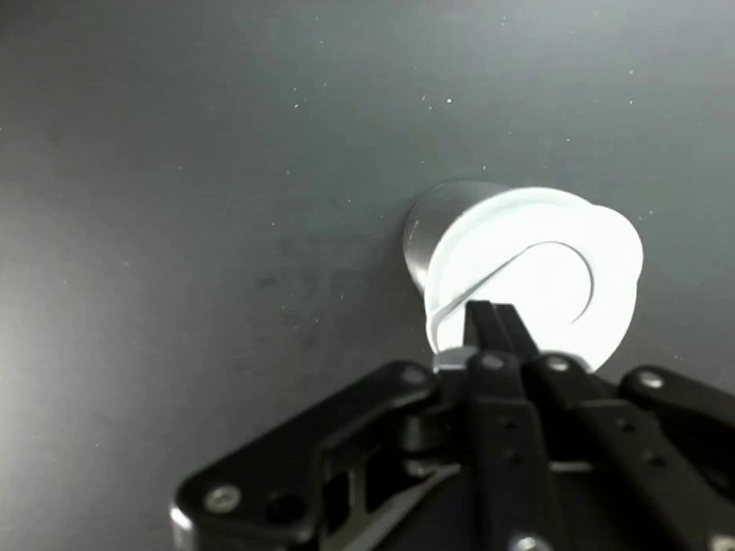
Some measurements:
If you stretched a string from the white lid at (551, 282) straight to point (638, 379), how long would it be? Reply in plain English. They're about 11.1 centimetres apart.
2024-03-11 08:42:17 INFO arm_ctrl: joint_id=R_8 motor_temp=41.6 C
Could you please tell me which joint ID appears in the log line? The joint ID in the log line is R_8.
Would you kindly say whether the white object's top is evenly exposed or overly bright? It is overly bright, with much of its surface detail washed out.
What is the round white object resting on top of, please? A grey, cylindrical container
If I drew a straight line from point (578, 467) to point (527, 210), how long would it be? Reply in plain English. My estimate is 14.3 centimetres.
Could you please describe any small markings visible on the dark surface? The dark surface is scattered with tiny white specks.
